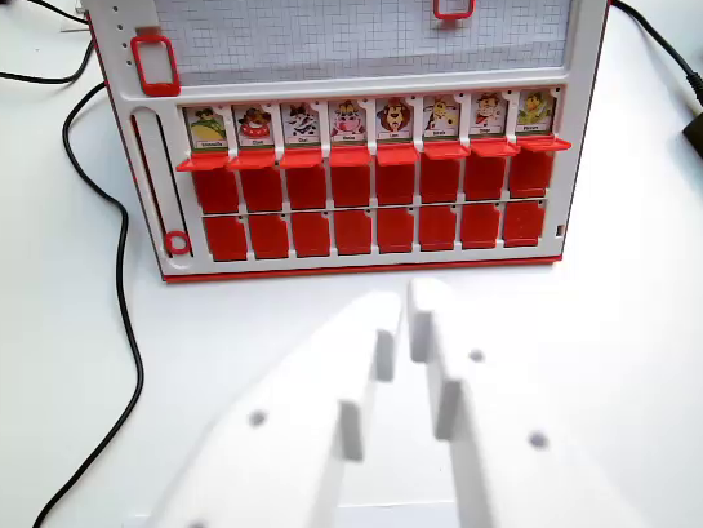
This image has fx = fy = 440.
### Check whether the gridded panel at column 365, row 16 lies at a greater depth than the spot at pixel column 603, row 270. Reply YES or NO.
NO

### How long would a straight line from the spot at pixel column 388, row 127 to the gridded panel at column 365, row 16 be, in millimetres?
Estimated: 68 millimetres.

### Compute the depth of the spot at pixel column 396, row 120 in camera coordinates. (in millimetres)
292 millimetres.

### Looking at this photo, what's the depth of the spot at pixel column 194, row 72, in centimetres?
I'd estimate 27.2 centimetres.

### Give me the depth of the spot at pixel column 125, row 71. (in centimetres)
Roughly 26.9 centimetres from the viewpoint.

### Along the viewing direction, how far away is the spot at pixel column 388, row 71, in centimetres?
27.5 centimetres.

